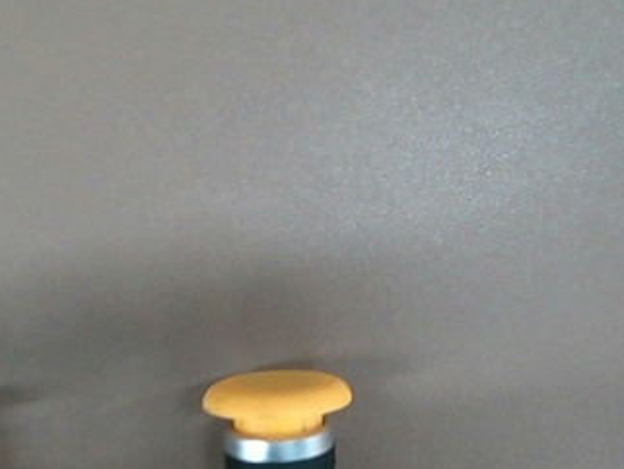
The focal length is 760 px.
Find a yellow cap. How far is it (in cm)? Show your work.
Pixel: (267, 405)
Opposite edges: (203, 404), (346, 404)
Span in the image = 346 − 203 = 143 px
Physical span ≈ 3.8 cm
Distance = focal length × physical span ÷ span in the image = 760 × 3.8 ÷ 143 = 20.2 cm
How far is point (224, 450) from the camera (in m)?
0.205
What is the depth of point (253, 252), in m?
0.218
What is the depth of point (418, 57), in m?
0.211
